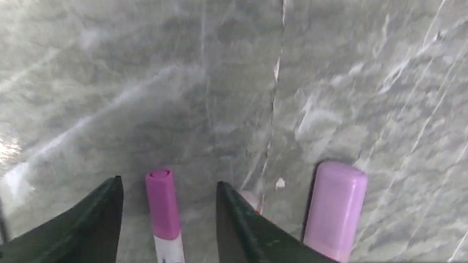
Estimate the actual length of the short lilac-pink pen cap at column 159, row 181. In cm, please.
It's 3 cm long.
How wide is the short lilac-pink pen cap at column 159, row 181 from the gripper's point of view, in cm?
Close to 1 cm.
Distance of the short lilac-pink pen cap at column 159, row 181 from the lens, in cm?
Roughly 17 cm from the viewpoint.
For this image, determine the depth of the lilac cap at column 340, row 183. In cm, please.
About 18 cm from the camera.
